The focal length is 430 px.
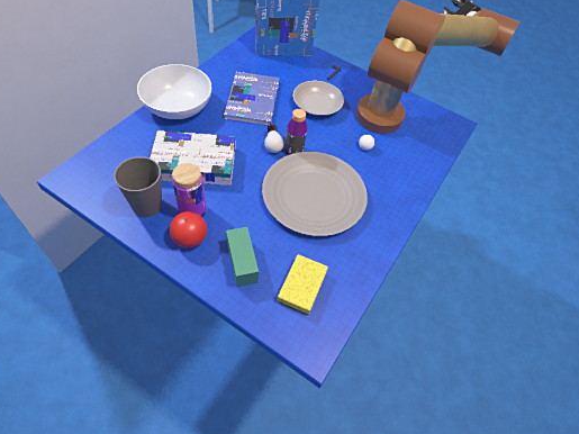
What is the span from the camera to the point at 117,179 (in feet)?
2.850

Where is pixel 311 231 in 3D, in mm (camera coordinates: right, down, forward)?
(49, 31, 941)

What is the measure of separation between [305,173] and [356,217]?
0.578ft

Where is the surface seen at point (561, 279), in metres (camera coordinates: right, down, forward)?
(1.211, 0.277, 1.907)

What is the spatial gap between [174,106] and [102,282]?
0.902 m

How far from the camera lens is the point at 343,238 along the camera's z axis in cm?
95.8

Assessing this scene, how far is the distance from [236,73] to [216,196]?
1.416ft

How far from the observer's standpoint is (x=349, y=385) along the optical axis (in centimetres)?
156.8

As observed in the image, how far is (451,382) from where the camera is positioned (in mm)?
1606

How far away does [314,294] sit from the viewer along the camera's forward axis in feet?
2.775

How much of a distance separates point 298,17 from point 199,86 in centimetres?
34.9

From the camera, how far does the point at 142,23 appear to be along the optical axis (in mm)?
1401

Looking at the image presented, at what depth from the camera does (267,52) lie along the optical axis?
1297 mm

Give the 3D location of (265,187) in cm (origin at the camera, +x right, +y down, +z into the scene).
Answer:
(-5.5, -7.0, 99.6)

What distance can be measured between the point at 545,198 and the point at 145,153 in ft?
6.570

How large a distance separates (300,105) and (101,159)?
53.4 cm

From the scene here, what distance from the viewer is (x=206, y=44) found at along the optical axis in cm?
263.6

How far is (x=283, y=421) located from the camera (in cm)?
148.1
